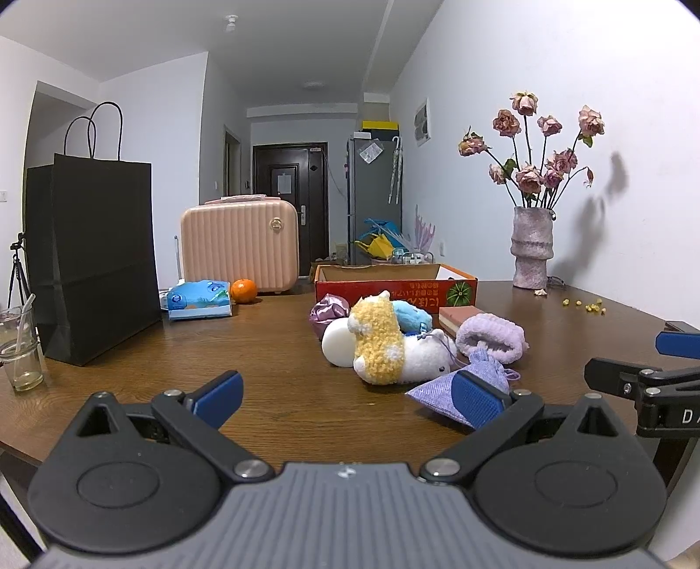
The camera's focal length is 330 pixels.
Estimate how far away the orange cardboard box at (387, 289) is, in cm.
66.2
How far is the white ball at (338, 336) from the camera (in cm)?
42.6
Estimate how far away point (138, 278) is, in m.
0.523
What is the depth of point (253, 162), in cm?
470.3
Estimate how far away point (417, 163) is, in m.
2.666
